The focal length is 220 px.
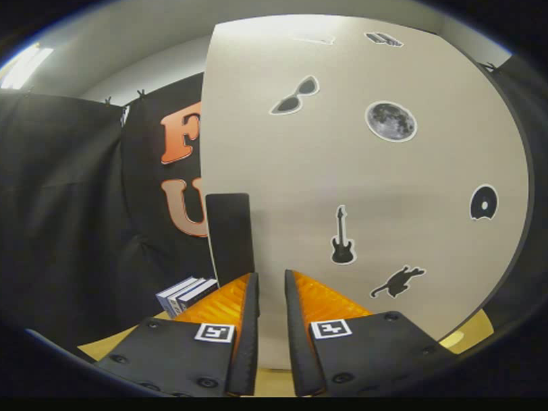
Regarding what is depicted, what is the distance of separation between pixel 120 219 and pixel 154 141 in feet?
1.539

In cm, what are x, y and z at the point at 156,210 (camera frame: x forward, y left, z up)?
(91.3, 53.4, -3.1)

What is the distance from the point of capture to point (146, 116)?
0.868m

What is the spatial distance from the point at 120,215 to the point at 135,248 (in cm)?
19.9

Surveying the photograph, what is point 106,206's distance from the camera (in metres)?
0.843

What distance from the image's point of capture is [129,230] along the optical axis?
92.9 centimetres

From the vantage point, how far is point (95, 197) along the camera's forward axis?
0.794 meters

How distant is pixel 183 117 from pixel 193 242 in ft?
2.027

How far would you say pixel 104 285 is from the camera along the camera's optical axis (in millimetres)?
768

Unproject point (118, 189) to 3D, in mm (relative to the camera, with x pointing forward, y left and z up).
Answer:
(896, 766, 86)

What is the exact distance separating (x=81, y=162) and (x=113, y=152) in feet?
0.638

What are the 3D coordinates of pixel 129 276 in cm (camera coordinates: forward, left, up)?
(87.8, 71.0, -41.2)

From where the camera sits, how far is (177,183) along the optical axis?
0.865m

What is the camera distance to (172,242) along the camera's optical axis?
92.2cm

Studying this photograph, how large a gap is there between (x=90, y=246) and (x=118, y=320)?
46.0cm

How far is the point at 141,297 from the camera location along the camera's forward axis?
890 mm

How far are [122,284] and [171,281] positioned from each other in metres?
0.268

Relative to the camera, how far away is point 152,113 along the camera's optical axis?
2.811 ft
